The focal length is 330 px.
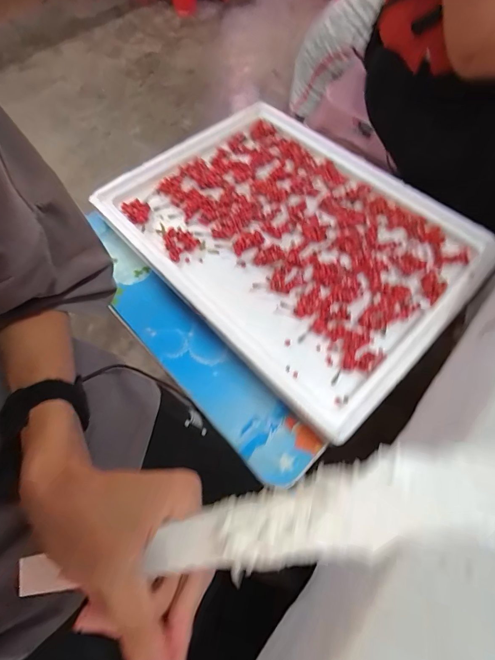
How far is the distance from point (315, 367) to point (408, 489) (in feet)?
1.114

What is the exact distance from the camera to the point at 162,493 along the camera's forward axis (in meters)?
0.214

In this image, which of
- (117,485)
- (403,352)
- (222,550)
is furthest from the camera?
(403,352)

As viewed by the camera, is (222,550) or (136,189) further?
(136,189)

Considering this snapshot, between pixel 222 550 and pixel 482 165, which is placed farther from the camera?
pixel 482 165

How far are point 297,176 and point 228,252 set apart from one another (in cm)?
24.1

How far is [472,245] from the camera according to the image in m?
0.540

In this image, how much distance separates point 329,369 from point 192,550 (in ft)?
1.084

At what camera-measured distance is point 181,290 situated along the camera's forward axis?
51.4 cm

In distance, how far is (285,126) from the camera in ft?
2.341

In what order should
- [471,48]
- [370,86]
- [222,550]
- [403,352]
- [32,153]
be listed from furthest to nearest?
[370,86] → [471,48] → [403,352] → [32,153] → [222,550]

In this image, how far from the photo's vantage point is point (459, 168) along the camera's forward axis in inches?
33.14

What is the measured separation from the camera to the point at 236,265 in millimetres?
566

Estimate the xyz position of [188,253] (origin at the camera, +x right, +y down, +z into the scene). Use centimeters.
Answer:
(-10.1, -13.7, 58.0)

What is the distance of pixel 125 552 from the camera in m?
0.192

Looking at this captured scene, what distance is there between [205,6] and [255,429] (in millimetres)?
2684

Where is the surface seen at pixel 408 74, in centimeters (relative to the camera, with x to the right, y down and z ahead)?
(34.8, -55.2, 66.4)

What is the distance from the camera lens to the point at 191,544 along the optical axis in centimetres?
19.0

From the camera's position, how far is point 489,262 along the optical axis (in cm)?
51.7

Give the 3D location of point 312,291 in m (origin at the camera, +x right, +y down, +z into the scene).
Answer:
(0.107, -0.065, 0.527)

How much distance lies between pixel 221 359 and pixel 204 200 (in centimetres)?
31.0

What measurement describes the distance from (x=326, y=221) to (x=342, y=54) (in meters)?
1.121
